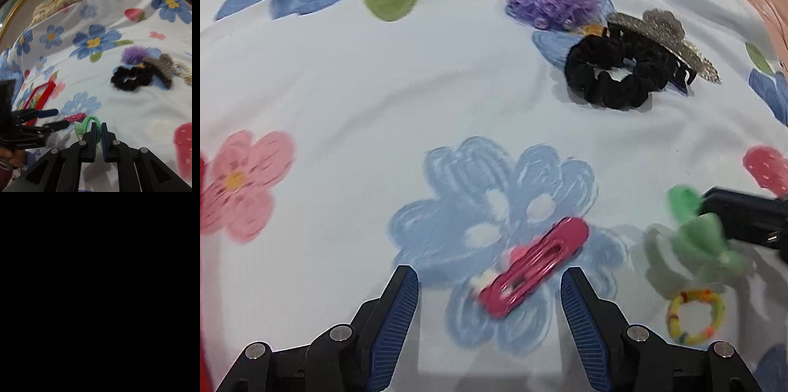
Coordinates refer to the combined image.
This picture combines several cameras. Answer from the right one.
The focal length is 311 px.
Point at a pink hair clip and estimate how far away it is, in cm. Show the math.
Location: (534, 266)
Endpoints: (521, 250), (547, 278)
Apparent size = √((547 - 521)² + (278 - 250)²) = 38 px
Actual size ≈ 1.7 cm
Distance = focal length × actual size / apparent size = 311 × 1.7 / 38 = 13.9 cm
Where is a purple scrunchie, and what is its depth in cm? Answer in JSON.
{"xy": [554, 0], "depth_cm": 22.0}
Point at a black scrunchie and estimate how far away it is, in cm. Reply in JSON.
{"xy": [615, 75], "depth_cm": 18.7}
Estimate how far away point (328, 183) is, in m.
0.14
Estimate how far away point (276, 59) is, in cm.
17.9
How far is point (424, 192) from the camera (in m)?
0.15
